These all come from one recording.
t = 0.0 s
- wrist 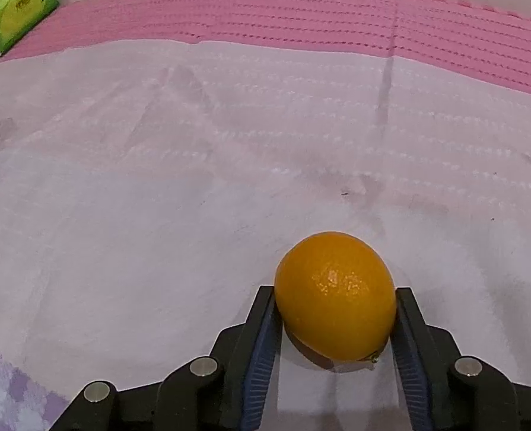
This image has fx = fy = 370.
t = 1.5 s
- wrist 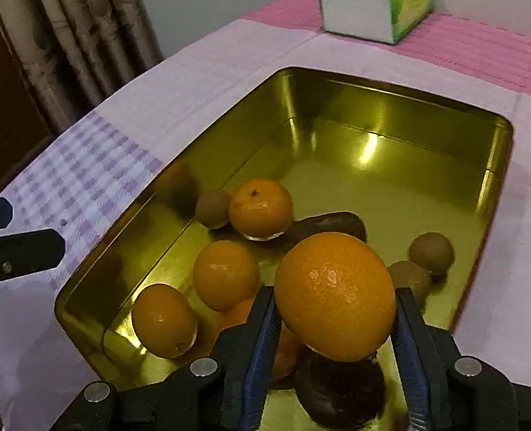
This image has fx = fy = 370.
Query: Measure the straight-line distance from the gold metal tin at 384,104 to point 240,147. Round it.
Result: around 11 centimetres
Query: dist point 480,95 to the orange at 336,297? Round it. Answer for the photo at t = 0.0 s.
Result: around 17 centimetres
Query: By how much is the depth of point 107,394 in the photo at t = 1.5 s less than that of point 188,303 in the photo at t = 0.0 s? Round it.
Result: 6 centimetres
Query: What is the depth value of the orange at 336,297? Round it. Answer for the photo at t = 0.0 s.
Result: around 10 centimetres
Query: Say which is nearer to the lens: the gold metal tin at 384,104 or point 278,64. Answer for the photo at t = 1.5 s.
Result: the gold metal tin at 384,104
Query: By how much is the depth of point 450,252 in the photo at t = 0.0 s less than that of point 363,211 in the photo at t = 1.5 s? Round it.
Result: 9 centimetres
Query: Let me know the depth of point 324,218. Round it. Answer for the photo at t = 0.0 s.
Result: around 15 centimetres
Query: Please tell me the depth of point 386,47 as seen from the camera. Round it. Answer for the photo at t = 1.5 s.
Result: around 35 centimetres
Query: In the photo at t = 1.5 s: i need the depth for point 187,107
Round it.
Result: around 35 centimetres
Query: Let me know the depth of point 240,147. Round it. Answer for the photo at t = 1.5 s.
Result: around 26 centimetres
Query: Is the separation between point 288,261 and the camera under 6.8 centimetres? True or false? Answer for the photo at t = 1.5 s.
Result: false
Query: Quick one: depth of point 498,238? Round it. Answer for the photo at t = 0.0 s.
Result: around 13 centimetres
